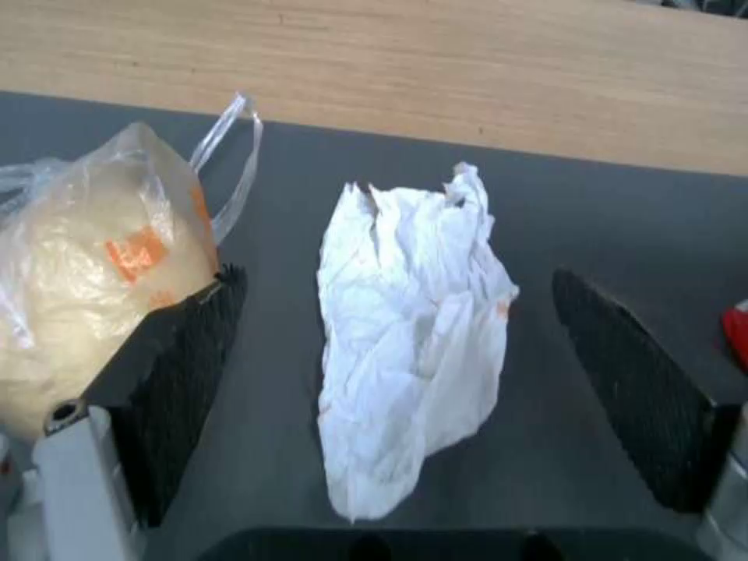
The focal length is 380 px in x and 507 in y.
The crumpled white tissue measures three inches across.
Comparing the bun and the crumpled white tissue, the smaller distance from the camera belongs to the bun.
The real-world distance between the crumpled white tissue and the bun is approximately four inches.
